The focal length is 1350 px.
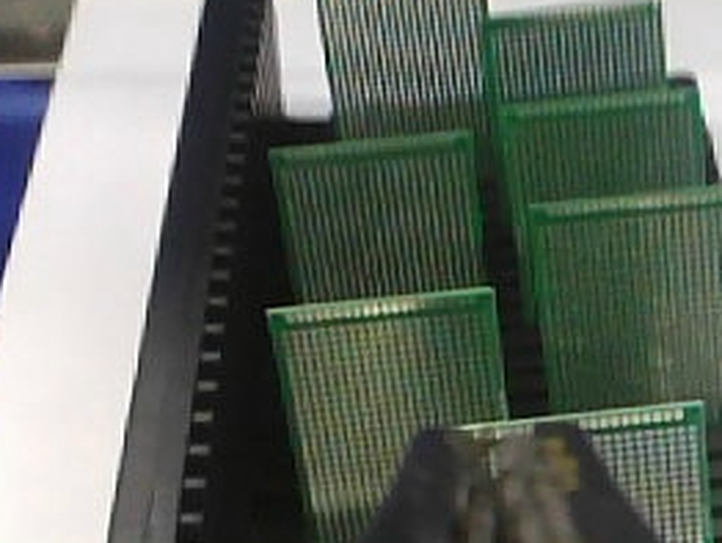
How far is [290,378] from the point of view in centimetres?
36.6

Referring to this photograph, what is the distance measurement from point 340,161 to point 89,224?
0.144 metres

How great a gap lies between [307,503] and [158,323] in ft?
0.227

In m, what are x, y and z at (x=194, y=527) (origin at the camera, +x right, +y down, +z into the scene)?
(-0.037, 0.058, 0.315)

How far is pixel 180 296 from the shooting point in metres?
0.360

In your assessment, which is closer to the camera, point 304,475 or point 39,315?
point 304,475

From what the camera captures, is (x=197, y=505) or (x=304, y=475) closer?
(x=197, y=505)

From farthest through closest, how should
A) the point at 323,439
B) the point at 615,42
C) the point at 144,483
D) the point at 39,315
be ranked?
1. the point at 39,315
2. the point at 615,42
3. the point at 323,439
4. the point at 144,483

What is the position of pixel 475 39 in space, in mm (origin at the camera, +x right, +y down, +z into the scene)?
(40, -81, 466)

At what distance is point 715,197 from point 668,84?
0.272 ft

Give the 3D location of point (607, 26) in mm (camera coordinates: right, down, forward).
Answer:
(80, -79, 429)

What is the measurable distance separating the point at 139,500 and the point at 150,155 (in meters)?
0.238

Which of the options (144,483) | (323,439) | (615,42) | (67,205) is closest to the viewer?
(144,483)

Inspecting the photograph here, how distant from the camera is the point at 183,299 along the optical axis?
0.359 meters

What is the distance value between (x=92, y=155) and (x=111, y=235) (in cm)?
4.6

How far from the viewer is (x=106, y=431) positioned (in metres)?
0.445

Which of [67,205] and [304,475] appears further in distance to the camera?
[67,205]

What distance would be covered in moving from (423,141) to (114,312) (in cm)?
14.1

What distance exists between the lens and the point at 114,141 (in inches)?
21.22

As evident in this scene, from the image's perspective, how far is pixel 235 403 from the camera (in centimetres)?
36.2

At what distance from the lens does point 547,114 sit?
0.400 meters

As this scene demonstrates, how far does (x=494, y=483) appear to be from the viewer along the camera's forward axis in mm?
117

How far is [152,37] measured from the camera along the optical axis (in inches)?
23.03
